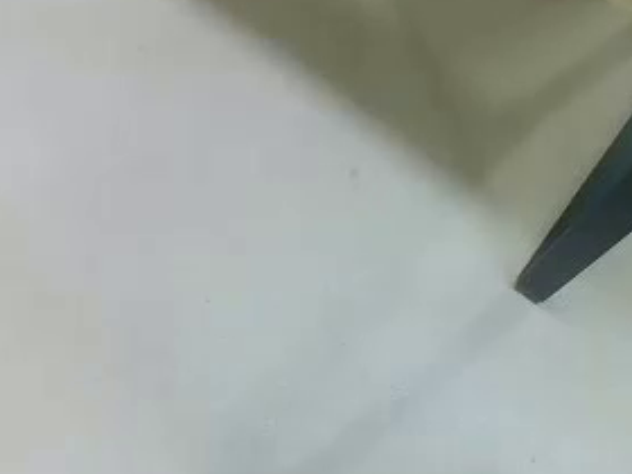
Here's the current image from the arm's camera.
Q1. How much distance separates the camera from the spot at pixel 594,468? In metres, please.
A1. about 0.245 metres

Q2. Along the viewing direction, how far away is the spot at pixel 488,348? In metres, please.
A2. about 0.256 metres

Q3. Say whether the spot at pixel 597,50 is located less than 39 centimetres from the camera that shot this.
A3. yes

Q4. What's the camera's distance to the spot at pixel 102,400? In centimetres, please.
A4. about 25.2 centimetres

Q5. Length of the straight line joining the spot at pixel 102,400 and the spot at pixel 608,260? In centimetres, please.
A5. about 17.4 centimetres

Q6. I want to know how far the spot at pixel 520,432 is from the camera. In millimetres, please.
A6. about 249 millimetres

